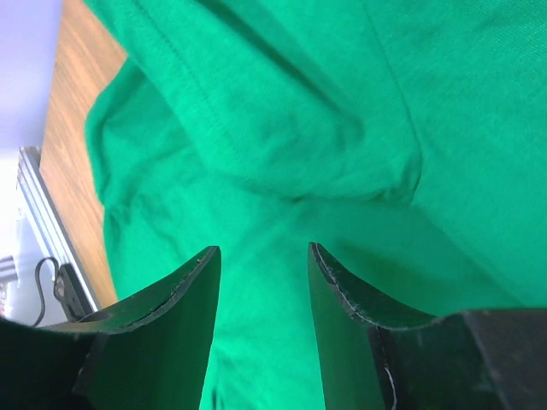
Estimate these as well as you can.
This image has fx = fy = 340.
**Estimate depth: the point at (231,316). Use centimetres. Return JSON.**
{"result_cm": 22.0}

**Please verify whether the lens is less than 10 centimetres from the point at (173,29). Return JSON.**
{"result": false}

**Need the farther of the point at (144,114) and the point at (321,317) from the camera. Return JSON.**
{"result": "point at (144,114)"}

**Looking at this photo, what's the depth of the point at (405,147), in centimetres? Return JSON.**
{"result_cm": 12.5}

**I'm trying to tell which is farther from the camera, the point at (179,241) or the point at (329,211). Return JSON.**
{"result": "point at (179,241)"}

